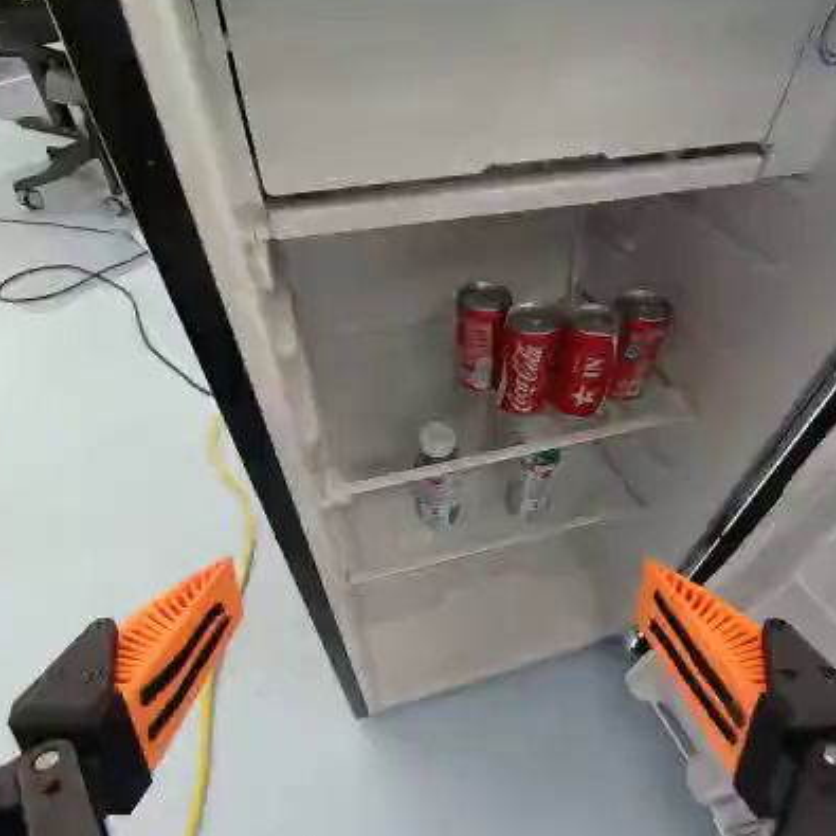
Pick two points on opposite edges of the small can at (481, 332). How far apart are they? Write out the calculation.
Actual size ≈ 10.9 cm
Endpoints: (478, 390), (485, 283)
Size in pixels = sqrt((485 - 478)^2 + (390 - 283)^2) = 107 px
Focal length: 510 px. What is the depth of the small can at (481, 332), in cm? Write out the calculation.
Depth = focal length * actual size / size in pixels = 510 * 10.9 / 107 = 52.0 cm
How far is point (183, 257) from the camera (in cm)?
20.6
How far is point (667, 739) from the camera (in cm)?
67.6
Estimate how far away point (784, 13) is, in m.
0.279
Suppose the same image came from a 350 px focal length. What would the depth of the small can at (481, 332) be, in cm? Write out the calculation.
Depth = focal length * actual size / size in pixels = 350 * 10.9 / 107 = 35.7 cm
